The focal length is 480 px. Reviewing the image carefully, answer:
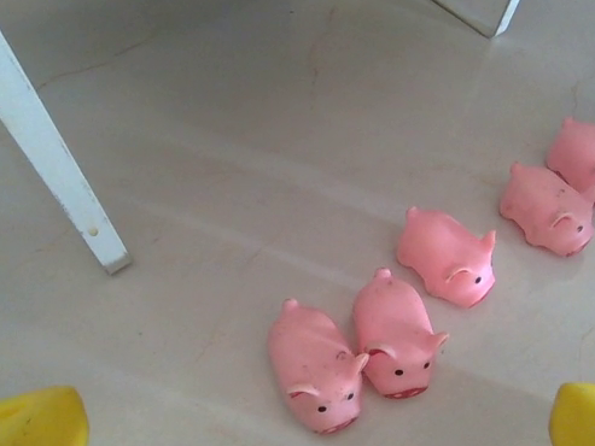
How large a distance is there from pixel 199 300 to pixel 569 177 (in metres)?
0.197

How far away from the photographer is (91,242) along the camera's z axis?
0.189 metres

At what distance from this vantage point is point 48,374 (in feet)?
0.618

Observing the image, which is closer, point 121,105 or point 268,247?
point 268,247

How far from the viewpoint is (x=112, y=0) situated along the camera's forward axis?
1.057ft

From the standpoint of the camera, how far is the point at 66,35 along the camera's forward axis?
301 millimetres

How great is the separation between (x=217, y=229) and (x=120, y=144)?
0.252ft

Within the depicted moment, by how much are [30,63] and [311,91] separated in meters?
0.168

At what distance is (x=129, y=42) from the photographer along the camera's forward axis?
0.299 m

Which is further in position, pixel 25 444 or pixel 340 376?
pixel 340 376

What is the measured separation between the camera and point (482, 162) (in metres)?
0.259

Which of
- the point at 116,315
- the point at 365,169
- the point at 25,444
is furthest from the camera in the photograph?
the point at 365,169

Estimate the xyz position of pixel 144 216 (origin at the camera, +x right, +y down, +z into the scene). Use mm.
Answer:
(-74, -3, 231)

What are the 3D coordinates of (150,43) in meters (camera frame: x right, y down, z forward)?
(-0.092, -0.112, 0.300)

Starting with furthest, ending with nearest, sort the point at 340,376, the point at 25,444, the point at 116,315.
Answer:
the point at 116,315 > the point at 340,376 > the point at 25,444

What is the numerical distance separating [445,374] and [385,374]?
0.035 meters

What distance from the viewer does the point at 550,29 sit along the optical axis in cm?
32.9

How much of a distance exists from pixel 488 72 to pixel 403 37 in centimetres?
6.0

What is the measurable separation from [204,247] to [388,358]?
0.099 metres

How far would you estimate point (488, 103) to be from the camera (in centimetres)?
28.5

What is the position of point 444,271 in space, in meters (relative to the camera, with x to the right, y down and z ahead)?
(0.062, 0.021, 0.198)

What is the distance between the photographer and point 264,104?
27.5 centimetres
